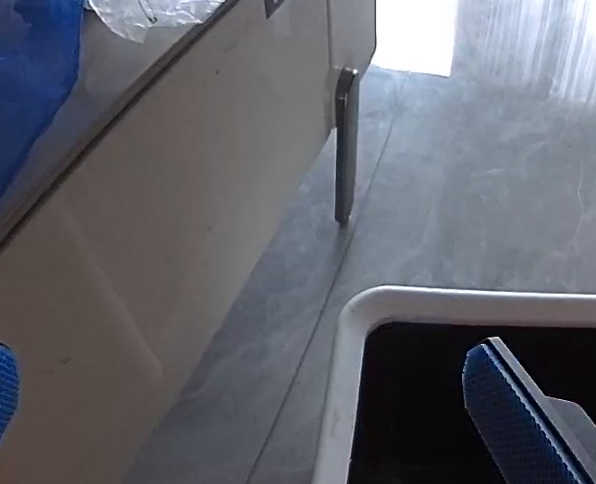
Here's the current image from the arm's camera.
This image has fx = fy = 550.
For the point at (10, 262) and the point at (79, 457), whose distance to the camera is larger?
Options: the point at (79, 457) | the point at (10, 262)
Answer:
the point at (79, 457)
distance camera the point at (586, 320)
Options: 29.3 centimetres | 16.4 centimetres
Answer:
29.3 centimetres
What distance is the point at (242, 162) from the camera at?
Options: 82.4 centimetres | 174.2 centimetres | 18.4 centimetres | 39.0 centimetres
Answer:
39.0 centimetres
Distance from camera to the point at (470, 185): does it exceed 46 centimetres?
Options: Yes | No
Answer:
Yes
Along the viewing direction, how far away is the point at (536, 254)?
Options: 47.5 centimetres | 67.9 centimetres
Answer:
67.9 centimetres
